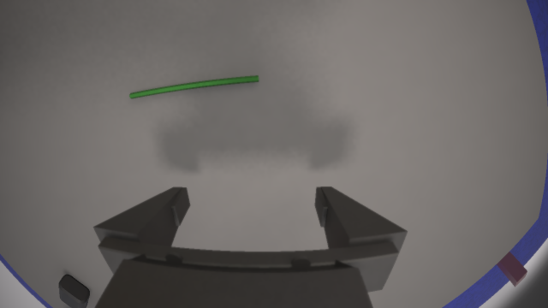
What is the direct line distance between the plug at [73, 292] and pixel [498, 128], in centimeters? 43.1 centimeters
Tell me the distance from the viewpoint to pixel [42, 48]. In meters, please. 0.086 meters
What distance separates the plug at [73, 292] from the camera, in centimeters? 15.3 centimeters
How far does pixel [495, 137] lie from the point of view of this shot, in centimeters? 12.2 centimeters
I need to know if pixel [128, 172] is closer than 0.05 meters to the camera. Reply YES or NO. NO
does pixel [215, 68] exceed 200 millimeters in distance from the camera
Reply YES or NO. NO
